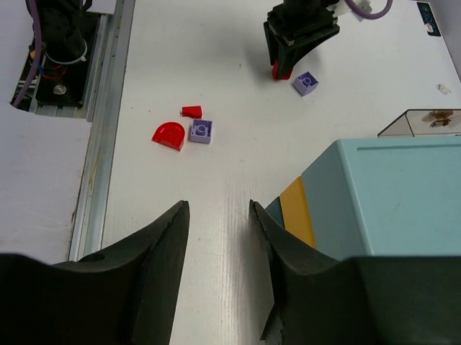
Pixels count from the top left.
Copying the photo's arrangement of the red curved lego seen at (170, 134) and the purple lego seen at (305, 84) onto a shelf, which side would the red curved lego seen at (170, 134) occupy, right or left?
A. right B. left
B
Suppose the red curved lego seen at (170, 134) was accidentally set down in the purple lego seen at (305, 84)'s spot. To return it, should it go right or left in this view?
A. right B. left
B
